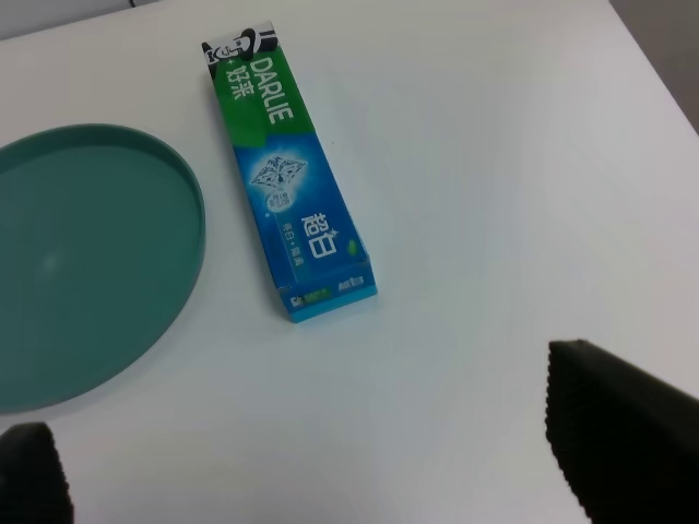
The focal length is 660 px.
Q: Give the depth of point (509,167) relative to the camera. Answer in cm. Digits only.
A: 41.6
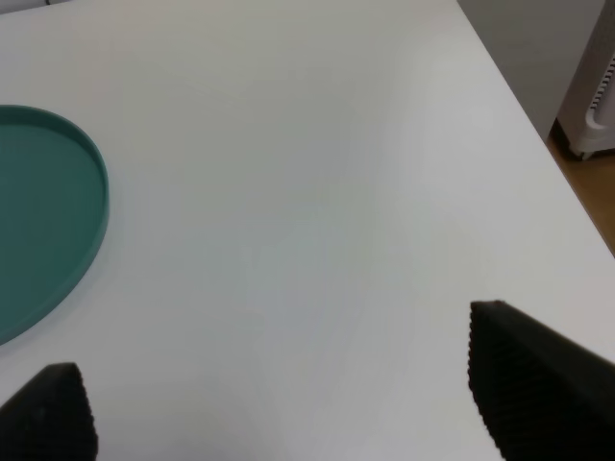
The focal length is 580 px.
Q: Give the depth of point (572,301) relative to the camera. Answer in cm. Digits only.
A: 34.1
